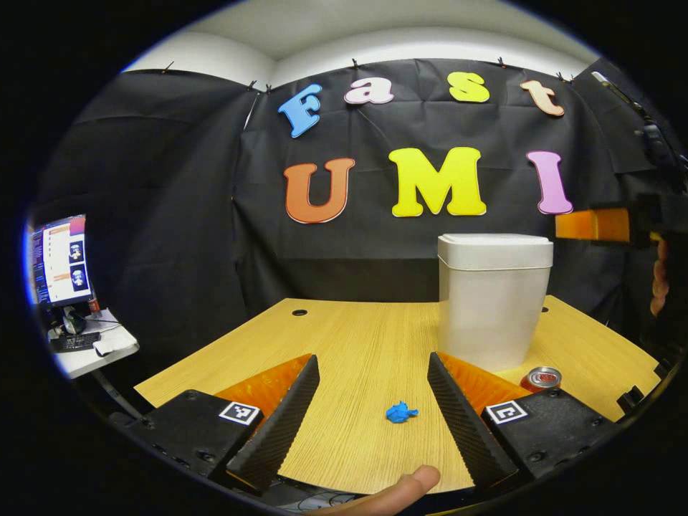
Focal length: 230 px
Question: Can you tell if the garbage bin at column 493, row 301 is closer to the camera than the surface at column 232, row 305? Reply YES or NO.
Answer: YES

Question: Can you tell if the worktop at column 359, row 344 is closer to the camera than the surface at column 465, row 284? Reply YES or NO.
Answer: NO

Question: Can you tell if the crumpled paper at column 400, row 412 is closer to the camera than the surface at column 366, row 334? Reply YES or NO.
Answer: YES

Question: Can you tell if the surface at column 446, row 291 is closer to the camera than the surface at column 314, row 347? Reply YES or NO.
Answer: YES

